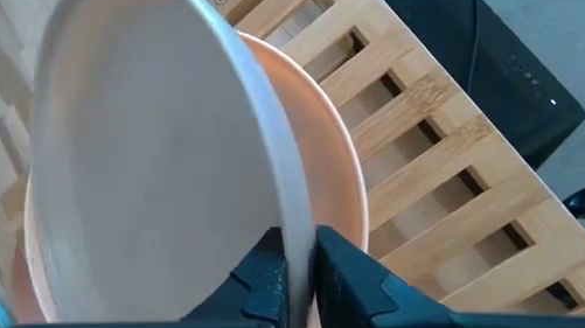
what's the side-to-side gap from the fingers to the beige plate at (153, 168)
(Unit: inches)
left 2.3 in
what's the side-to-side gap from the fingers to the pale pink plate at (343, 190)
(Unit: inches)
right 0.8 in
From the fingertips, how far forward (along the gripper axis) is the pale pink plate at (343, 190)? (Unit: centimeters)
4.7 cm
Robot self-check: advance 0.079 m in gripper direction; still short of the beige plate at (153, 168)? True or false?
false
